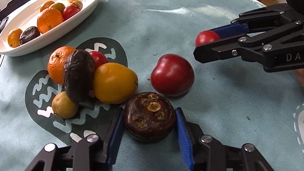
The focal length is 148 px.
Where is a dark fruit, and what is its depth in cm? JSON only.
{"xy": [149, 116], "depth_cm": 10.6}
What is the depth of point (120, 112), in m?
0.107
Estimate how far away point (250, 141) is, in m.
0.105
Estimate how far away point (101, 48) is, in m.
0.184
